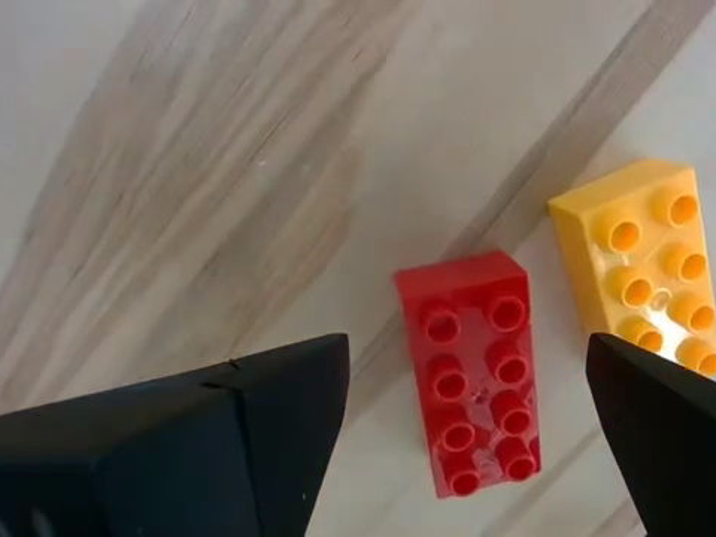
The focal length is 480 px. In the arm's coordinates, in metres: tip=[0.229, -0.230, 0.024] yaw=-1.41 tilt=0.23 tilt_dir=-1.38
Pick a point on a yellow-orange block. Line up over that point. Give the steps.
Yellow-orange block: at (628, 225)
Where the gripper would land: (449, 322)
Gap right in the image ≈ 0.051 m
Gap up in the image ≈ 0.022 m
Image right, in the arm's axes = (cos(yaw), sin(yaw)) = (cos(-1.41), sin(-1.41)) = (0.160, -0.987)
Image up, in the arm's axes = (-sin(yaw), cos(yaw)) = (0.987, 0.160)
Move = gap right × image right + gap up × image up = 0.051 × (0.160, -0.987) + 0.022 × (0.987, 0.160) = (0.030, -0.047) m
New position = tip + move = (0.229, -0.230) + (0.030, -0.047) = (0.259, -0.277) m
Distance to move = √(0.030² + (-0.047)²) = 0.056 m
Lined up already (within 0.02 m)? 0.056 ≥ 0.02, so no
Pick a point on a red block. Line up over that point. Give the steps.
Red block: at (467, 312)
Where the gripper would land: (449, 322)
Gap right in the image ≈ 0.005 m
Gap up in the image ≈ 0.001 m
Image right, in the arm's axes = (cos(yaw), sin(yaw)) = (cos(-1.41), sin(-1.41)) = (0.160, -0.987)
Image up, in the arm's axes = (-sin(yaw), cos(yaw)) = (0.987, 0.160)
Move = gap right × image right + gap up × image up = 0.005 × (0.160, -0.987) + 0.001 × (0.987, 0.160) = (0.002, -0.005) m
New position = tip + move = (0.229, -0.230) + (0.002, -0.005) = (0.231, -0.235) m
Distance to move = √(0.002² + (-0.005)²) = 0.005 m
Lined up already (within 0.02 m)? 0.005 < 0.02, so yes
